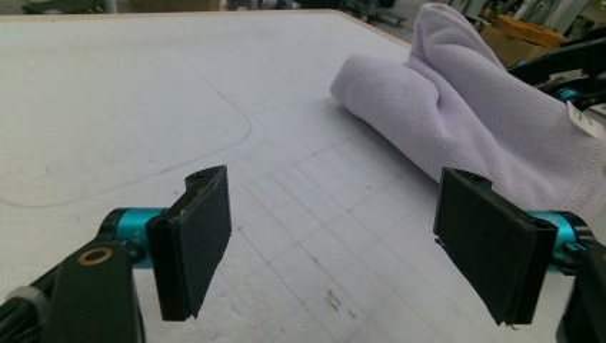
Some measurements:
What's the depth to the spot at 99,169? Roughly 16.5 cm.
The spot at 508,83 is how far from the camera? Around 20.9 cm.
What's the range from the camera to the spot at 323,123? I'd say 24.9 cm.
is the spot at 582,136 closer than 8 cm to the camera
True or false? False
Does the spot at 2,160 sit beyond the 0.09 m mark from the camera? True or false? True
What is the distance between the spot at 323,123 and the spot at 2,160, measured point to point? About 19.5 cm, straight-line.
